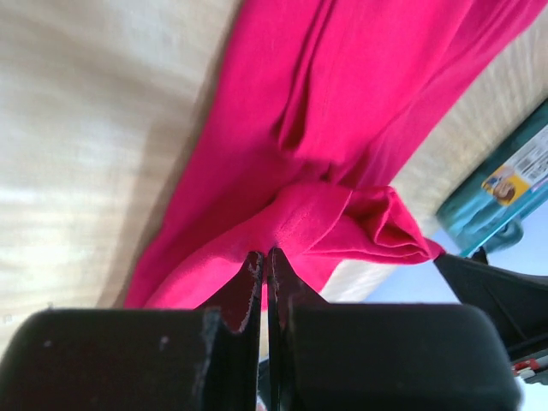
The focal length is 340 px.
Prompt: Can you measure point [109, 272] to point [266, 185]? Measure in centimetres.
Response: Approx. 10.3cm

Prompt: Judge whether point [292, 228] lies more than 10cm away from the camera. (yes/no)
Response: Yes

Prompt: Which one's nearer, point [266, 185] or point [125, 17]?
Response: Point [125, 17]

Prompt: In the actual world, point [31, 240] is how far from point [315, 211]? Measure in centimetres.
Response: Approx. 13.4cm

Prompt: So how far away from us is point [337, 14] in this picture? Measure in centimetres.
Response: Approx. 14.7cm

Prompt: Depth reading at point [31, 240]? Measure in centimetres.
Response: Approx. 14.5cm

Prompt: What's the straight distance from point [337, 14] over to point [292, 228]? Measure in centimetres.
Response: Approx. 10.1cm

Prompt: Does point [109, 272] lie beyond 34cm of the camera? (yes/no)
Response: No

